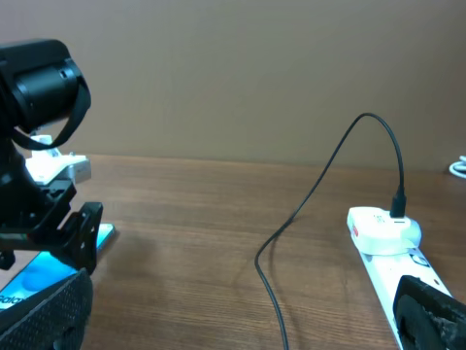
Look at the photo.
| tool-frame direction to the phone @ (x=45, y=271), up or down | Down. |
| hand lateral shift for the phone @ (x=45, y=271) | Left by 8.8 in. |
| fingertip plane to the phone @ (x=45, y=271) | 7.9 in. |
